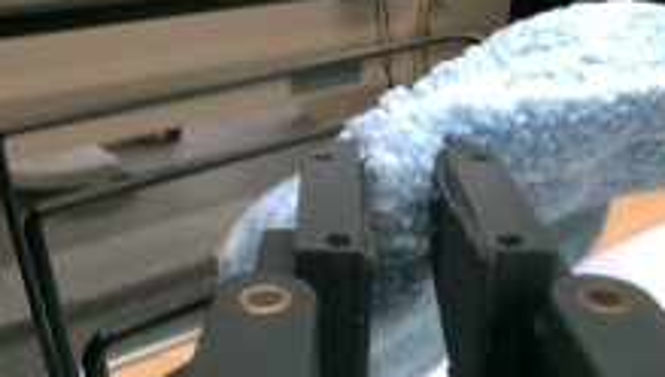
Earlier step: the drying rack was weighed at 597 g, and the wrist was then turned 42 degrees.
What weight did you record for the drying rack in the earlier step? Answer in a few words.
597 g
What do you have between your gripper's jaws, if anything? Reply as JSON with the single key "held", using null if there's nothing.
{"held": "fluffy cloth"}
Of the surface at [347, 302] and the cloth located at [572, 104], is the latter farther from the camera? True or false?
True
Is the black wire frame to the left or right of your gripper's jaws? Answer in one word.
Left
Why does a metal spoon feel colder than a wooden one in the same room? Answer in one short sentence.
Metal conducts heat away from your hand faster than wood does.
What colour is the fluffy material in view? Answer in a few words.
Light blue
